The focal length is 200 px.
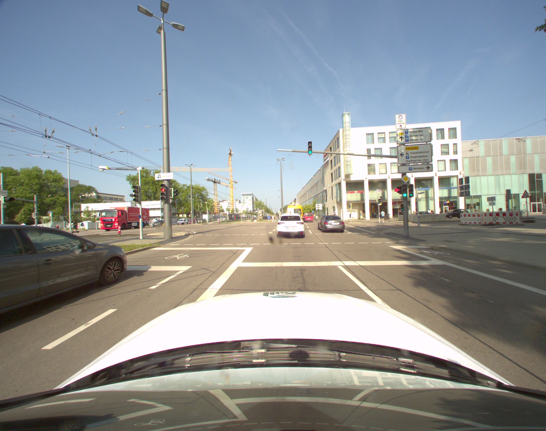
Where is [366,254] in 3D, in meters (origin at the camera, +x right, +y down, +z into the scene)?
(3.32, 1.48, 7.61)

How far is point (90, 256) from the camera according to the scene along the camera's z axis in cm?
420

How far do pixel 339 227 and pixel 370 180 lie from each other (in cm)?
3803

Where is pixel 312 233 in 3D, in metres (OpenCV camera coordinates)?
(2.92, 1.50, 16.58)

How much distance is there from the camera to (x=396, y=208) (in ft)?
171

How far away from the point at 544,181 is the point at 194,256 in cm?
7601

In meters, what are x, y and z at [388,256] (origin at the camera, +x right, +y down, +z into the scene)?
(3.97, 1.47, 7.28)

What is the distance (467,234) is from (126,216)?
4068cm

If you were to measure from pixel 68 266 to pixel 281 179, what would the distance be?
46184 mm

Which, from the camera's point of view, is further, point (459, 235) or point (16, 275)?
point (459, 235)

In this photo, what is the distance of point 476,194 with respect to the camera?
157 ft

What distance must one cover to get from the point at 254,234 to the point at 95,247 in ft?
38.1

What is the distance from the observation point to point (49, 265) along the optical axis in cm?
328

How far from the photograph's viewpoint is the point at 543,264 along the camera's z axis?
5.35 m

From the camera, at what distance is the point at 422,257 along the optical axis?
7029 mm

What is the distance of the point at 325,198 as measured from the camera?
211 ft

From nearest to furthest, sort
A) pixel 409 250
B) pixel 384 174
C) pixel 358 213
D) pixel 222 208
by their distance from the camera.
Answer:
pixel 409 250 < pixel 384 174 < pixel 358 213 < pixel 222 208

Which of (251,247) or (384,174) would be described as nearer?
(251,247)

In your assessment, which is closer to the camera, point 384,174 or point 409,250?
point 409,250

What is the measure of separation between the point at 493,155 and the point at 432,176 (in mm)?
16483

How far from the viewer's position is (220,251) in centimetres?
871

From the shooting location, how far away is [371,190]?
49.9 meters

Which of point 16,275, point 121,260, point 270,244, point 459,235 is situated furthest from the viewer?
point 459,235
